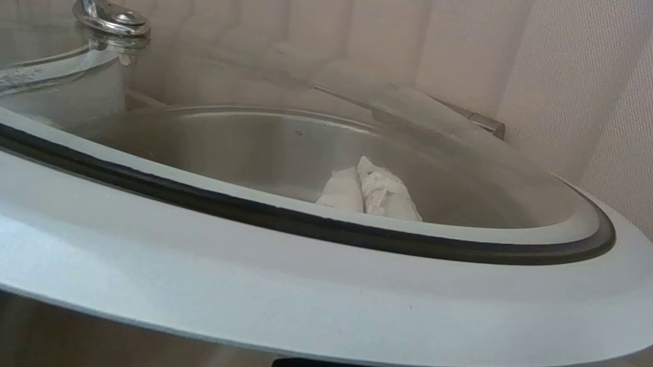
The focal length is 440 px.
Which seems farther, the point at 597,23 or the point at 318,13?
the point at 318,13

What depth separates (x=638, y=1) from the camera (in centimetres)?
27.2

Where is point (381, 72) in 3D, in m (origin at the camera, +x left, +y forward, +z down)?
(-0.050, 0.403, -0.101)

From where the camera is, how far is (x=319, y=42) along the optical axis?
43.9 cm

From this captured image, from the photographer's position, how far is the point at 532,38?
0.32 metres

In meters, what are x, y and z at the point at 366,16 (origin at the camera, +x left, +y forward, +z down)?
(-0.036, 0.398, -0.149)

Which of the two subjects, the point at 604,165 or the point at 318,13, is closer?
the point at 604,165

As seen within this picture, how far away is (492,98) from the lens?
34.4cm

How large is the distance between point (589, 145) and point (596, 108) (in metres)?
0.03

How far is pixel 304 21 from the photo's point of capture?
0.44 metres

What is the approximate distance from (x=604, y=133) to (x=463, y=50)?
0.12 m

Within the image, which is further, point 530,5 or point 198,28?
point 198,28

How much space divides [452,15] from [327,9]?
127 millimetres

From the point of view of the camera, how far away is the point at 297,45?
1.499 ft

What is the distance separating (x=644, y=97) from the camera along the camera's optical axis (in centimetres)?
28.1

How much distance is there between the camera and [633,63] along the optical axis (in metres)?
0.28

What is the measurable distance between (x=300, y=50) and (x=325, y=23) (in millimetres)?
43
